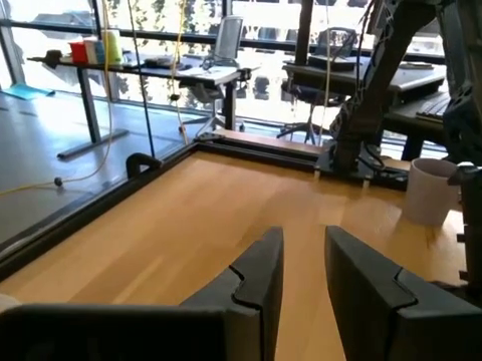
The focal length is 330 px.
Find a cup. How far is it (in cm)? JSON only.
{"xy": [431, 196], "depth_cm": 55.5}
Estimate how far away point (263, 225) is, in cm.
55.4
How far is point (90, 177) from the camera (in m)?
2.498
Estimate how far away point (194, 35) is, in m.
3.412
